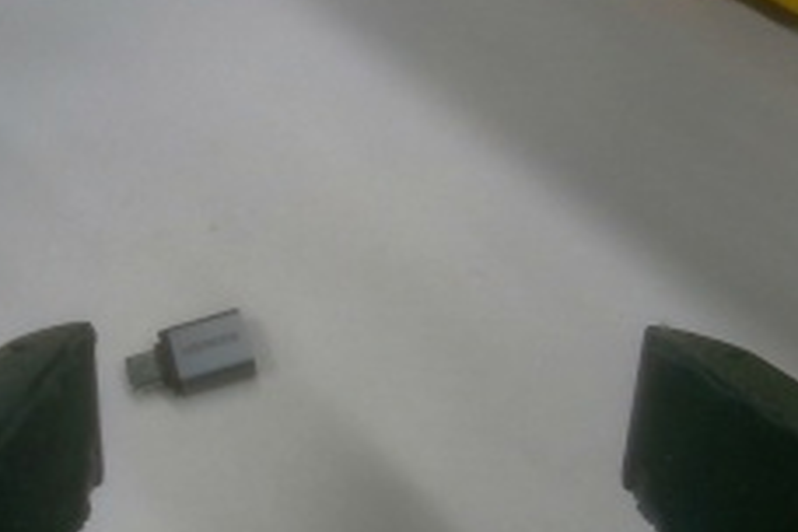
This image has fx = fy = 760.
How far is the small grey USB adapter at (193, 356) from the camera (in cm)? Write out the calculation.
True span ≈ 2.6 cm
Edges: (131, 374), (246, 341)
Apparent span = √((246 - 131)² + (374 - 341)²) = 120 px
Depth = focal length · true span / apparent span = 760 · 2.6 / 120 = 16.5 cm
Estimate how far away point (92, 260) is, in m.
0.179
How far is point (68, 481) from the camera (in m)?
0.084
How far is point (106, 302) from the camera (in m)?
0.173
